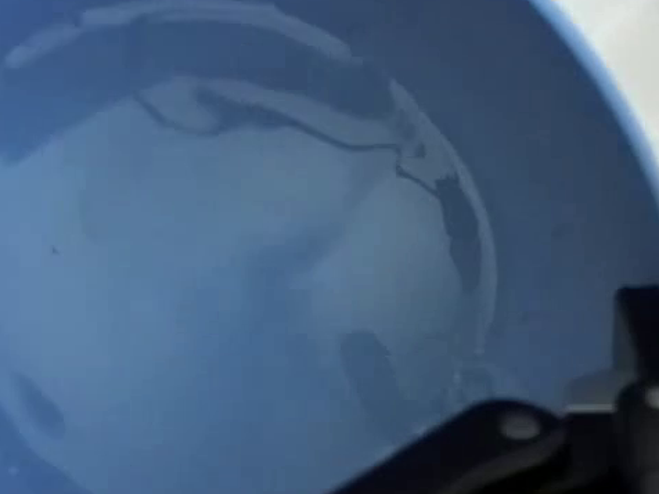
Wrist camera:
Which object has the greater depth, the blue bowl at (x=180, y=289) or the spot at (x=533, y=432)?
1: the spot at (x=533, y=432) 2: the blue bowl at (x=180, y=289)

2

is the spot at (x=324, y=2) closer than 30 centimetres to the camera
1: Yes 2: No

1

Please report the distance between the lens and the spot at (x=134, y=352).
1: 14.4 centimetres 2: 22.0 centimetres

2

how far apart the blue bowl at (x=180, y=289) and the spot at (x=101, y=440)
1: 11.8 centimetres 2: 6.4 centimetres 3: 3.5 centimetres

3

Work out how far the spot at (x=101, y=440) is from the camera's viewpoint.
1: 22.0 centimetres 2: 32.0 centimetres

1

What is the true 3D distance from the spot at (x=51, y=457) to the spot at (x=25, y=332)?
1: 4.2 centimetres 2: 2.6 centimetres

2

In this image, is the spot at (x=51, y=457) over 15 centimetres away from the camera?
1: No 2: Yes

2

